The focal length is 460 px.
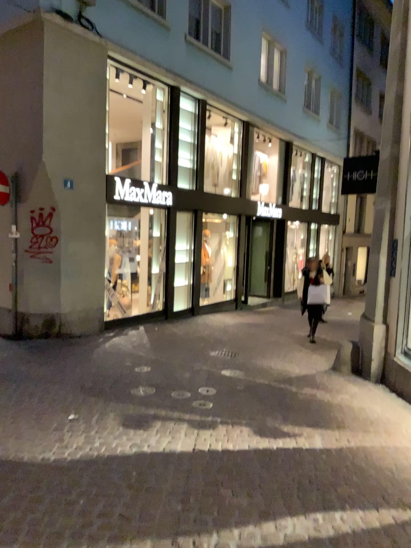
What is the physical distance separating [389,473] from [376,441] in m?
0.55

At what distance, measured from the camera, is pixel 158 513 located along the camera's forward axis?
8.28 ft

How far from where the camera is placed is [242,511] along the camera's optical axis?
2588 mm

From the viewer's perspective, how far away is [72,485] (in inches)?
110

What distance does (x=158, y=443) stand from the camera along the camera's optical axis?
3498 millimetres

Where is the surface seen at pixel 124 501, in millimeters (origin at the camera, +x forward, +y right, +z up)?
(2646, -467, -1351)

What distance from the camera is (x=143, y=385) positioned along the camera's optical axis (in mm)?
4969

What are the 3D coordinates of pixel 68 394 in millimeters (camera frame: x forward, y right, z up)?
(4555, -1360, -1257)

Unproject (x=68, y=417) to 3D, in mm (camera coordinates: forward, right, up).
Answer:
(3941, -1176, -1291)

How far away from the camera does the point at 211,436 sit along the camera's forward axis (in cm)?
366

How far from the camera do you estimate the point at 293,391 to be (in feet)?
16.2

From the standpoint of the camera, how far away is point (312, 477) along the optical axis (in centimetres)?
303

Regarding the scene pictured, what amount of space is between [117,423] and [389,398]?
2886 mm

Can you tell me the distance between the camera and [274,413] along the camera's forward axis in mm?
4254
